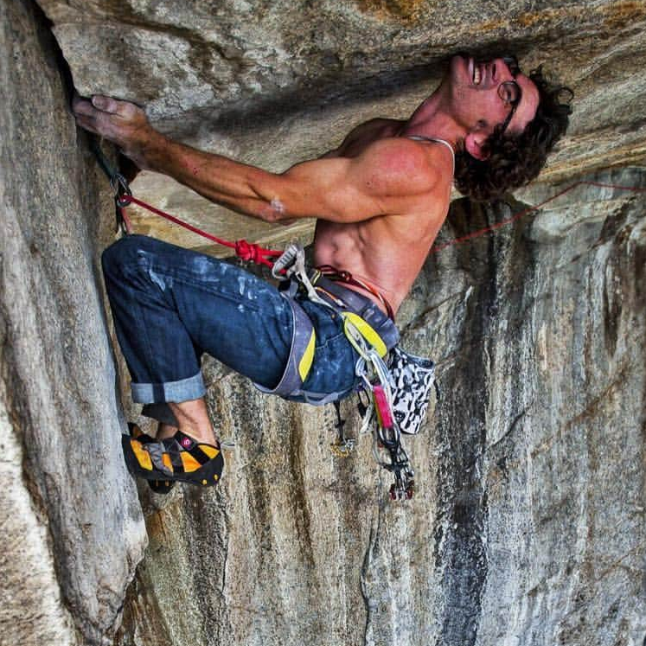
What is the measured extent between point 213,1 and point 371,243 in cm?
105

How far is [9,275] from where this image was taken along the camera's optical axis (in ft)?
6.37

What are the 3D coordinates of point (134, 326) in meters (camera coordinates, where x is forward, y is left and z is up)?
(2.58, 0.61, -0.01)

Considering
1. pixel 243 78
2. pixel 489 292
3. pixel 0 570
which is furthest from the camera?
pixel 489 292

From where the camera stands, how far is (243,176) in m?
2.44

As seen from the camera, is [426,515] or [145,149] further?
[426,515]

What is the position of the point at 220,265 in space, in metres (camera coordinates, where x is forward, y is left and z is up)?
(2.60, 0.33, 0.19)

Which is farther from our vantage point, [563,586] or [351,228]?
[563,586]

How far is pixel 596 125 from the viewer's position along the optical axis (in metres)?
3.30

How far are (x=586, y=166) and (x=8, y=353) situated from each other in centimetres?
293

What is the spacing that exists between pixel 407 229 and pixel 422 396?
2.43ft

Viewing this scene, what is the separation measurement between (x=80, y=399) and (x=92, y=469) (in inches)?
9.0

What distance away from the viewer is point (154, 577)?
4021mm

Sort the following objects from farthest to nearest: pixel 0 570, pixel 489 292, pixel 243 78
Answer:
pixel 489 292
pixel 243 78
pixel 0 570

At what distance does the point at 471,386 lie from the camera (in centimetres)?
437

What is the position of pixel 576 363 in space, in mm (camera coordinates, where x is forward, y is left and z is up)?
(4517, -1462, -235)

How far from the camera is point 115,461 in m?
2.71

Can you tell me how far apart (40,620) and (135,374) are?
809 mm

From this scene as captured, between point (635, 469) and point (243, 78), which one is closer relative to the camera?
point (243, 78)

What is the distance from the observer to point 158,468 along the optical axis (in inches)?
110

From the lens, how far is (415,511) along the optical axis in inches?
174

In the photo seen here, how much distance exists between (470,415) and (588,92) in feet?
6.59

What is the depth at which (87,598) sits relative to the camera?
239 cm
